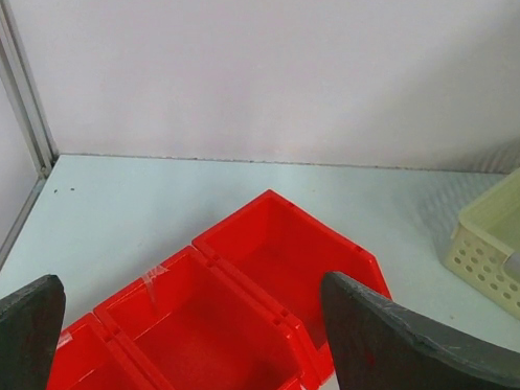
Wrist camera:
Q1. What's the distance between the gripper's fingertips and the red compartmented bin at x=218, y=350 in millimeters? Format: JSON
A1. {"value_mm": 332}

